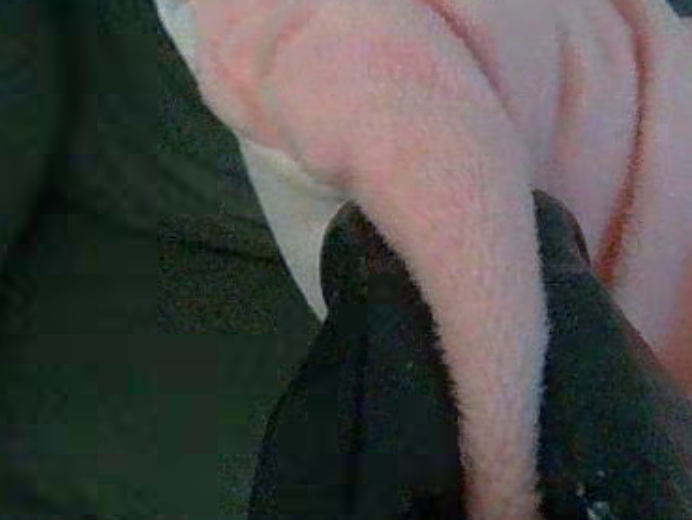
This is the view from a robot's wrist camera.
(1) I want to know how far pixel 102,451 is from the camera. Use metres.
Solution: About 0.502 m from the camera.
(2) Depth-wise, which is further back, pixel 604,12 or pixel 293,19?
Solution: Pixel 604,12.
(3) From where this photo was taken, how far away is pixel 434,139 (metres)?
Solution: Maybe 0.069 m.
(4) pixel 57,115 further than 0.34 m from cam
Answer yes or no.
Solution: Yes
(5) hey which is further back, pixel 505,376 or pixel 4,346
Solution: Pixel 4,346, by depth.
